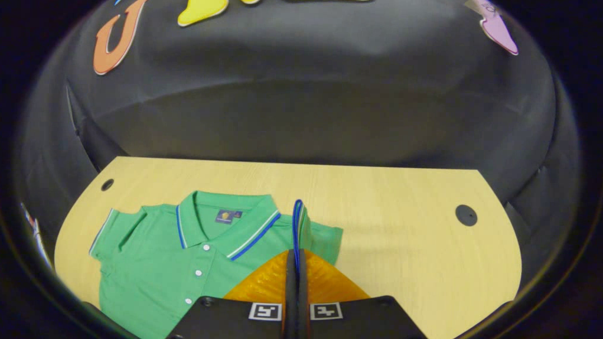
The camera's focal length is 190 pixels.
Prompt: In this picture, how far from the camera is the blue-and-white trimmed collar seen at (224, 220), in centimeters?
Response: It's roughly 26.2 centimeters from the lens.

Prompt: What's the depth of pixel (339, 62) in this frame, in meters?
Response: Close to 0.236 meters.

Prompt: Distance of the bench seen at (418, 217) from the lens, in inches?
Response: 9.9 inches, roughly.

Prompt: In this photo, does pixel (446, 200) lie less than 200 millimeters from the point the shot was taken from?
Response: nope

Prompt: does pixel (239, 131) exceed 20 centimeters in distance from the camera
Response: yep

